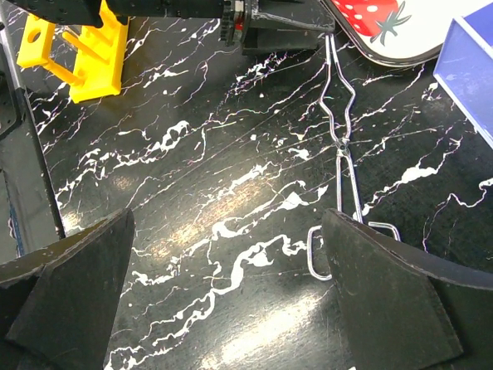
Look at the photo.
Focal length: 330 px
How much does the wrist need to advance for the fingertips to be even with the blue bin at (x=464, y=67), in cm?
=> Still 14.0 centimeters.
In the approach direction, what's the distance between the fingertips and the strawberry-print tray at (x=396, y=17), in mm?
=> Something like 242 millimeters.
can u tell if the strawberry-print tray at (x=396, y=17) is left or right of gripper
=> Right!
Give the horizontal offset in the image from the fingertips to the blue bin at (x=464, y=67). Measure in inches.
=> That's 7.2 inches to the right.
